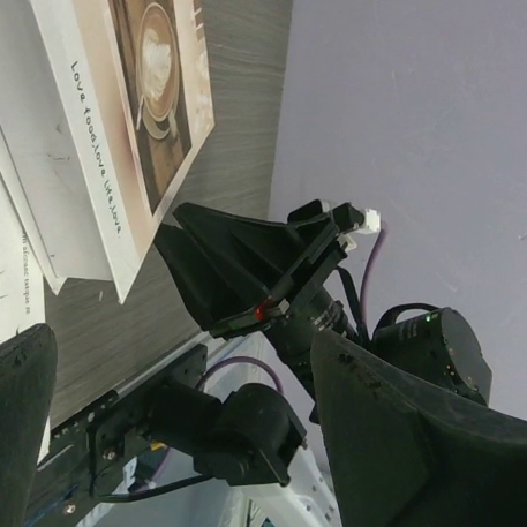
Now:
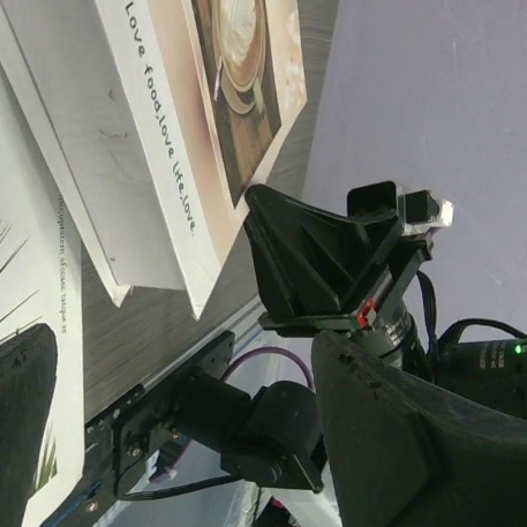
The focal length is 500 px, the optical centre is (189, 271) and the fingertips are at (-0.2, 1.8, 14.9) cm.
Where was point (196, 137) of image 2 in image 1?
[122, 159]
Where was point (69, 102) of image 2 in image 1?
[23, 129]
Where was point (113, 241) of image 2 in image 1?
[54, 241]
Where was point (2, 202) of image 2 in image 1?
out of view
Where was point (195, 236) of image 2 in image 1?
[121, 238]
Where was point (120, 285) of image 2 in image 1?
[58, 277]
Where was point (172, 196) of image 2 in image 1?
[103, 206]
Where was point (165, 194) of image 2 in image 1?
[98, 204]
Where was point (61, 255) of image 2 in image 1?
[24, 244]
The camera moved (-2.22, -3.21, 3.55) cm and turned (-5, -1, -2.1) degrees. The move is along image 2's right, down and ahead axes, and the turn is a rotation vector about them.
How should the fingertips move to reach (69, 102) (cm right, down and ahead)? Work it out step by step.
In image 1: (23, 129)
Lens distortion: small
With the camera's turn undone = (23, 129) rotated by (5, 1, 2.1) degrees = (34, 75)
Shift in x = 34 − 69 = -35 px
Pixels from centre = 34 − 189 = -155 px
Depth = (focal length × move right − pixels from centre × move ahead) ÷ shift = (500 × (-2.22) − (-155) × 3.55) ÷ (-35) = (-1110 − (-550.25)) ÷ (-35) = -559.75 ÷ (-35) = 16.0 cm
Right of the camera = (x − centre x) × depth ÷ focal length = (69 − 189) × 16.0 ÷ 500 = -3.8 cm
Down from the camera = (y − centre y) × depth ÷ focal length = (102 − 271) × 16.0 ÷ 500 = -5.4 cm
From the fingertips = (right, down, depth) − fingertips = (-3.8, -5.4, 16.0) − (-0.2, 1.8, 14.9) = (-3.6, -7.2, 1.1) cm
Between the fingers? no
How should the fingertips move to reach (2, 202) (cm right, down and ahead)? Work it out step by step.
In image 1: out of view, so can't triangulate
Depth ≈ 17.7 cm
Right of the camera = (x − centre x) × depth ÷ focal length = (2 − 189) × 17.7 ÷ 500 = -6.6 cm
Down from the camera = (y − centre y) × depth ÷ focal length = (202 − 271) × 17.7 ÷ 500 = -2.4 cm
From the fingertips = (right, down, depth) − fingertips = (-6.6, -2.4, 17.7) − (-0.2, 1.8, 14.9) = (-6.4, -4.2, 2.8) cm
Between the fingers? no
